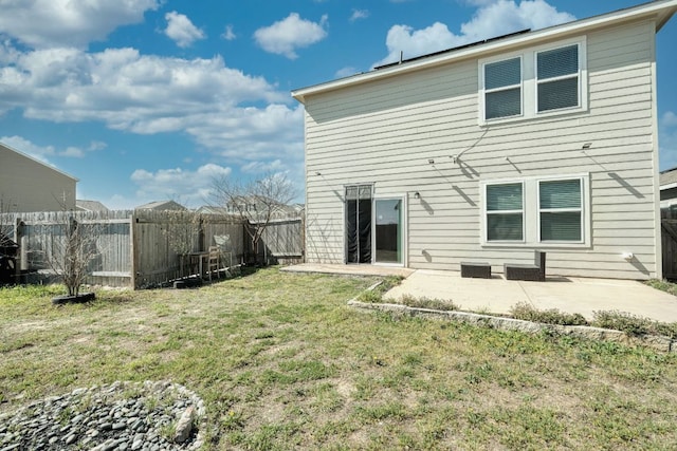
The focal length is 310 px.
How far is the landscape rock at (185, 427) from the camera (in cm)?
212.9
